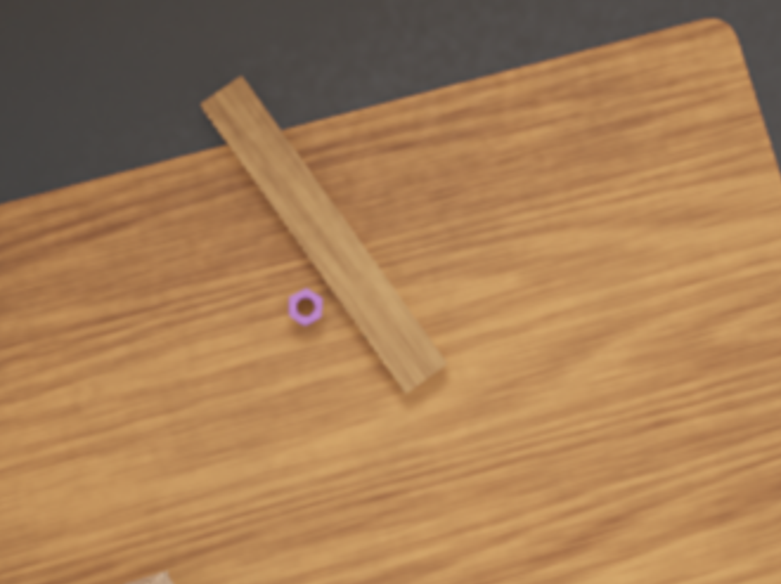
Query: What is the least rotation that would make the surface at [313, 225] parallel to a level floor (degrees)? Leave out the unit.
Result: 0
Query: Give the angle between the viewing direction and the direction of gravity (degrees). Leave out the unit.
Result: 5
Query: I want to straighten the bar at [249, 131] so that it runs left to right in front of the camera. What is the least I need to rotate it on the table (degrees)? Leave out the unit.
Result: 54
